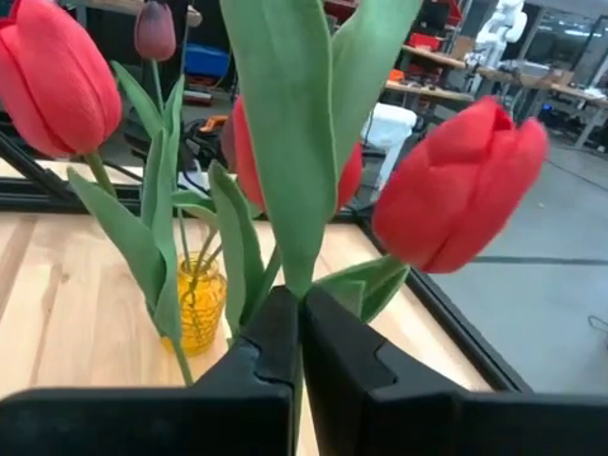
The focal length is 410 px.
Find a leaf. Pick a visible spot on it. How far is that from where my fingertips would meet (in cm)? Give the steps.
Where the fingertips would meet: at (300, 299), depth ≈ 10.9 cm
Leaf: at (276, 27), depth ≈ 8.2 cm
Ahead = object depth - fingertip depth = 8.2 - 10.9 = -2.7 cm
Right of the fingertips ≈ -0.7 cm
Down from the fingertips ≈ -5.9 cm
Distance = √(ahead² + right² + down²) = √((-2.7)² + (-0.7)² + (-5.9)²) = 6.5 cm
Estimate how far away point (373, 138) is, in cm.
285.2
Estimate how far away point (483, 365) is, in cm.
49.1
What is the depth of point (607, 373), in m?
1.846
